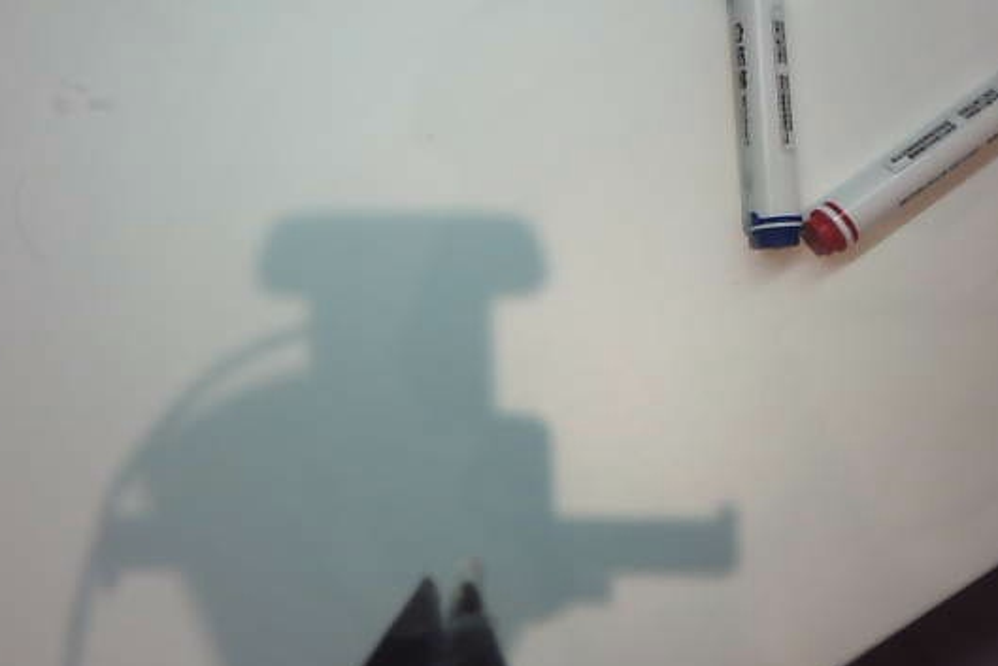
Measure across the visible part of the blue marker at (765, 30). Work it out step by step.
Actual span ≈ 1.6 cm
Edge pixels: (731, 34), (785, 29)
Span in pixels = √((785 - 731)² + (34 - 29)²) = 54 px
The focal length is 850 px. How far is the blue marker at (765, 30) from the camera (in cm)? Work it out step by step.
Distance = focal length · actual span / span in pixels = 850 · 1.6 / 54 = 25.2 cm
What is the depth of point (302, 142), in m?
0.279
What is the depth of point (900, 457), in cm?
26.4
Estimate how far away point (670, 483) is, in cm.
26.7
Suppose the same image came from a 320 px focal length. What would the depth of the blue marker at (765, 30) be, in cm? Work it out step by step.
Distance = focal length · actual span / span in pixels = 320 · 1.6 / 54 = 9.5 cm
